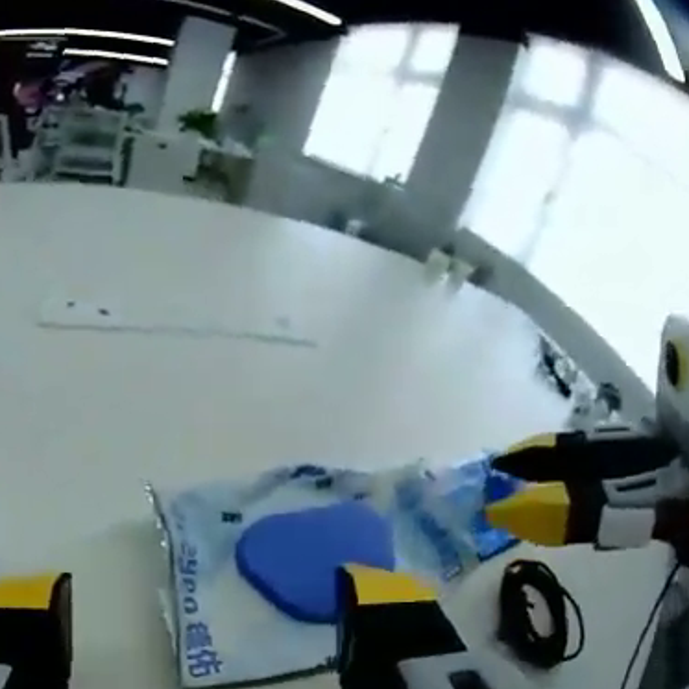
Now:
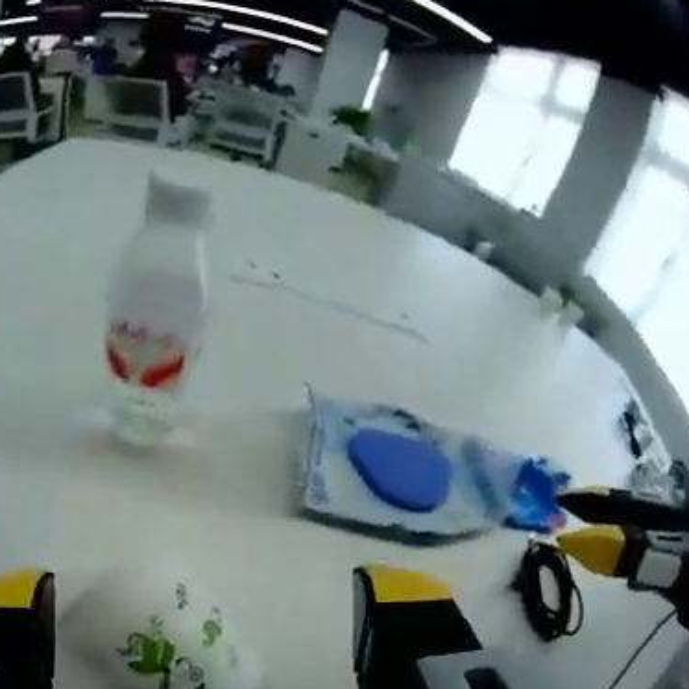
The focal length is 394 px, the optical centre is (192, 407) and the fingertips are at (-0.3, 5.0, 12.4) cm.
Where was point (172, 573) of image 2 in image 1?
out of view
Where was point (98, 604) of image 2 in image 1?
out of view
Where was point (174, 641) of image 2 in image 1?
out of view
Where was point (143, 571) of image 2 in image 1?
out of view
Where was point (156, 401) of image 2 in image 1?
out of view
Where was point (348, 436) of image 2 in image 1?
[233, 541]
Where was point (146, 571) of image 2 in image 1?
out of view
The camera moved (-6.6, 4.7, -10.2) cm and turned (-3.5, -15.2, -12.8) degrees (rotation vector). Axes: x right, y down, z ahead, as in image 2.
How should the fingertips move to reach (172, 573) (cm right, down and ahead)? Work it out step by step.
Match in image 1: out of view, so can't triangulate
Estimated depth ~ 16.0 cm
Right of the camera ~ -0.8 cm
Down from the camera ~ 7.2 cm
Offset = (right, down, depth) - fingertips = (-0.8, 7.2, 16.0) - (-0.3, 5.0, 12.4) = (-0.5, 2.2, 3.6) cm
If I closed now, would that point be between the fingertips? no
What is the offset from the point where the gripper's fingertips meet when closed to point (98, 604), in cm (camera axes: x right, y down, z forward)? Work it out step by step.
Match in image 1: out of view, so can't triangulate
Estimated depth ~ 14.5 cm
Right of the camera ~ -3.9 cm
Down from the camera ~ 8.2 cm
Offset = (right, down, depth) - fingertips = (-3.9, 8.2, 14.5) - (-0.3, 5.0, 12.4) = (-3.6, 3.2, 2.1) cm
If I closed now, would that point be between the fingertips? no
